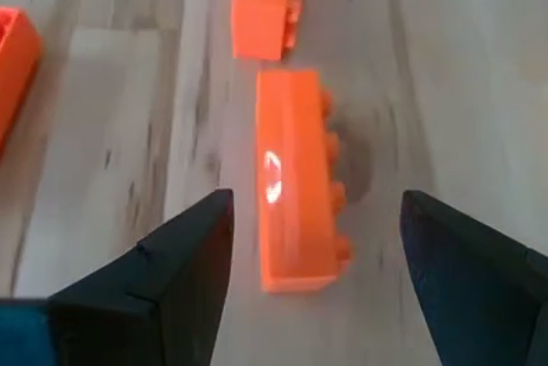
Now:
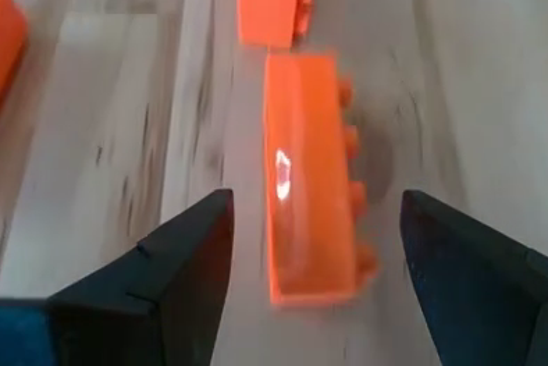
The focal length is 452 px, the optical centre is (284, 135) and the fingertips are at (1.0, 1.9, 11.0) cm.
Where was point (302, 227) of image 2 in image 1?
[291, 221]
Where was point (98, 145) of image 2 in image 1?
[107, 149]
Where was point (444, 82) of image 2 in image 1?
[418, 93]
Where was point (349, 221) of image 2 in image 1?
[330, 216]
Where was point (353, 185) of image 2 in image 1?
[334, 185]
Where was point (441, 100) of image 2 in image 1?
[415, 109]
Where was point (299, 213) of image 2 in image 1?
[290, 208]
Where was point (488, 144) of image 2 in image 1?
[457, 148]
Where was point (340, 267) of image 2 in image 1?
[323, 256]
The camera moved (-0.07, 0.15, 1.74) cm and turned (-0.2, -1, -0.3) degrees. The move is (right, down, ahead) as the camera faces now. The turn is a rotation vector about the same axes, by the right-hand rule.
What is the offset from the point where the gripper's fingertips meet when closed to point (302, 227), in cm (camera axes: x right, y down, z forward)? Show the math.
Same point in image 1: (291, 221)
Lens distortion: small
Corrected for the turn = (291, 221) rotated by (0.2, 1, 0.3) degrees = (298, 219)
Parallax in y = 219 - 227 = -8 px, too small to triangulate
Depth ≈ 10.8 cm
Right of the camera = (x - centre x) × depth / focal length = (302 - 284) × 10.8 / 452 = 0.4 cm
Down from the camera = (y - centre y) × depth / focal length = (227 - 135) × 10.8 / 452 = 2.2 cm
Offset = (right, down, depth) - fingertips = (0.4, 2.2, 10.8) - (1.0, 1.9, 11.0) = (-0.6, 0.3, -0.2) cm
Between the fingers? yes
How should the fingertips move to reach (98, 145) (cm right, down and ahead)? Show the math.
Same point in image 1: (107, 149)
Lens distortion: small
Corrected for the turn = (107, 149) rotated by (0.2, 1, 0.3) degrees = (116, 146)
Parallax in x = 116 - 98 = 18 px
Pixels from centre = 116 - 284 = -168 px
Depth = (focal length × move right - pixels from centre × move ahead) / parallax = (452 × (-0.07) - (-168) × 1.74) / 18 = (-31.64 - (-292.32)) / 18 = 260.68 / 18 = 14.5 cm
Right of the camera = (x - centre x) × depth / focal length = (98 - 284) × 14.5 / 452 = -6.0 cm
Down from the camera = (y - centre y) × depth / focal length = (145 - 135) × 14.5 / 452 = 0.3 cm
Offset = (right, down, depth) - fingertips = (-6.0, 0.3, 14.5) - (1.0, 1.9, 11.0) = (-7.0, -1.6, 3.5) cm
Between the fingers? no
